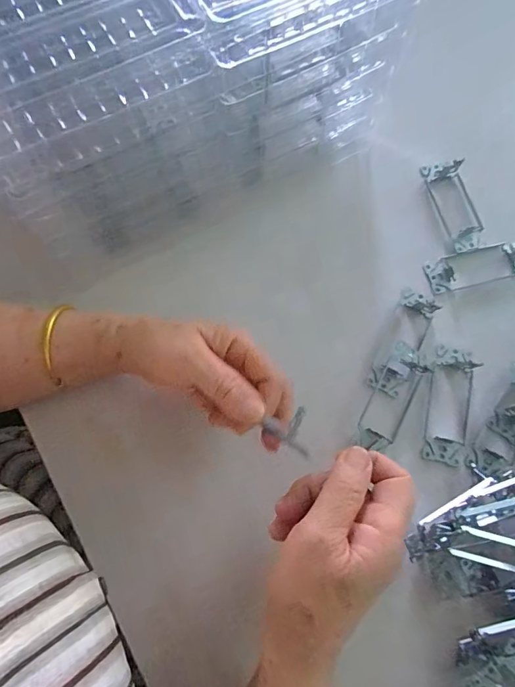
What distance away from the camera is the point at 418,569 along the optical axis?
0.320 m

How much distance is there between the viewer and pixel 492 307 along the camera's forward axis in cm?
38.1

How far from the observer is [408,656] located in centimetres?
29.6

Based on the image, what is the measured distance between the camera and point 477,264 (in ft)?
1.281

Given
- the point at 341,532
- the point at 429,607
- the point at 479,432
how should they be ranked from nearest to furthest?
the point at 341,532, the point at 429,607, the point at 479,432

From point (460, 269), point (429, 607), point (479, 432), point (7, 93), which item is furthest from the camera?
point (460, 269)

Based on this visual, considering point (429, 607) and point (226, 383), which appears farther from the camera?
point (429, 607)

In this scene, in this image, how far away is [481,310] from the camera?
14.98 inches

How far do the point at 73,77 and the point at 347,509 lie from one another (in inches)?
13.08

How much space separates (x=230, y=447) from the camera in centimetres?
32.5

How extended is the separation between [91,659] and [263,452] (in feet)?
0.538

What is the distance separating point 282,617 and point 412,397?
21.0cm

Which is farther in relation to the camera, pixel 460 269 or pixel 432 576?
pixel 460 269

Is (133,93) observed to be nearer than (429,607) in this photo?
Yes

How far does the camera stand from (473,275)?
0.388 meters

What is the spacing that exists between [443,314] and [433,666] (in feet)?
0.927

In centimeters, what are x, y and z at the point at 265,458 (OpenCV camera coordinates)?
(0.6, 9.2, 31.9)

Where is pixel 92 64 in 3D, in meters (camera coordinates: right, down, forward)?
(-0.113, -0.191, 0.273)

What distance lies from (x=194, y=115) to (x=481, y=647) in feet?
1.447

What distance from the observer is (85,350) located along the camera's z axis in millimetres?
301

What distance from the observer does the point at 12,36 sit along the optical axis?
0.277m

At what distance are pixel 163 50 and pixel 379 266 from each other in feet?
0.815

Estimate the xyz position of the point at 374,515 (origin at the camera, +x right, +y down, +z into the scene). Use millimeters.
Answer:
(71, 106, 244)
